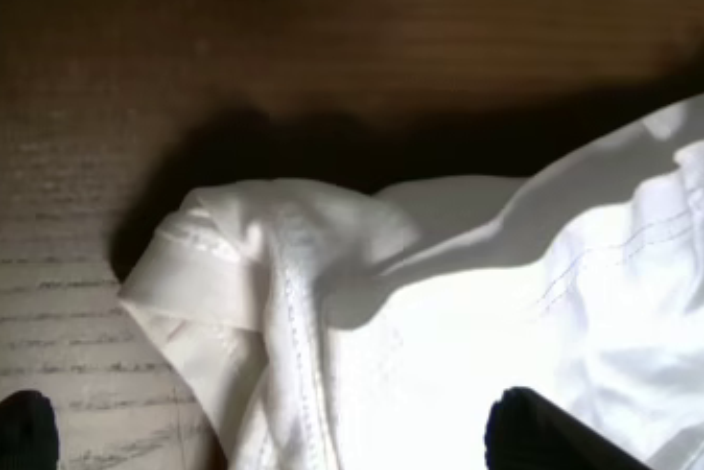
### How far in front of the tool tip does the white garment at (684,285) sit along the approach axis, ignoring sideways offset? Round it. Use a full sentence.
Counting only the direction the gripper points, the white garment at (684,285) is ahead of the jaw tips by 4 inches.

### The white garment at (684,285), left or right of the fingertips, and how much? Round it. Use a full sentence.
To line the gripper up with the white garment at (684,285), it needs to move 5 inches right.

